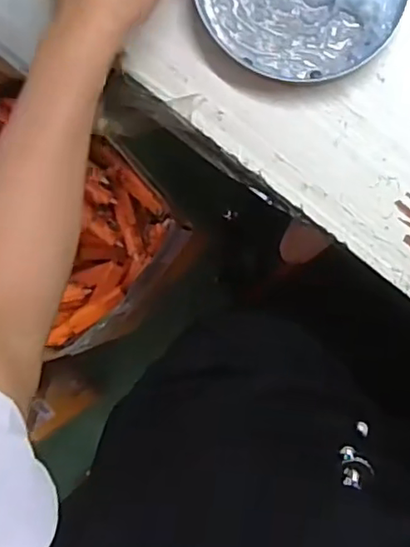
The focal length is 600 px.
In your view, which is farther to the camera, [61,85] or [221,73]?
[221,73]

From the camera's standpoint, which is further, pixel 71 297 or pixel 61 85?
pixel 71 297

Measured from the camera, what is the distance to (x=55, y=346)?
772 mm

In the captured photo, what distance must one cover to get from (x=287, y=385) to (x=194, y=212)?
0.596m

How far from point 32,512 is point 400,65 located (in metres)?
0.352

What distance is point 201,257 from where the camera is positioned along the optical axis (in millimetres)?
1041

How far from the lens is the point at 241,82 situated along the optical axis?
422 mm

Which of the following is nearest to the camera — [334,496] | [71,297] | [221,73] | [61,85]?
[334,496]

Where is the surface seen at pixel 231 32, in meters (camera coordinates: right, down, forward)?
(0.020, -0.170, 0.422)

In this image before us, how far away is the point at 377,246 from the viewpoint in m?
0.406

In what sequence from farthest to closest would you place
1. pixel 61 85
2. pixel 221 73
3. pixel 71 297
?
1. pixel 71 297
2. pixel 221 73
3. pixel 61 85

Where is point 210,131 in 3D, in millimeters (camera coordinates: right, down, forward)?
(6, -100, 423)

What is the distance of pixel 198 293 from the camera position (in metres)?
1.043

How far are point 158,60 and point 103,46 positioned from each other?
0.057 meters

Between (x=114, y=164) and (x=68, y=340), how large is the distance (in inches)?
8.94

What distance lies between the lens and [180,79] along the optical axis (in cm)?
42.5

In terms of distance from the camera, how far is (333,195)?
1.342 ft

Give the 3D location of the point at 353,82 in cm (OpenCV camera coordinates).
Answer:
(10.4, -13.5, 40.9)

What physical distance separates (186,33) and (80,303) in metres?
0.454

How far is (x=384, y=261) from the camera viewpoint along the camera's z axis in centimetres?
40.5

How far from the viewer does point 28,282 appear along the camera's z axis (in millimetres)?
380

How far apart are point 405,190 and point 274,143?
0.322ft

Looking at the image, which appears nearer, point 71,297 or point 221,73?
point 221,73
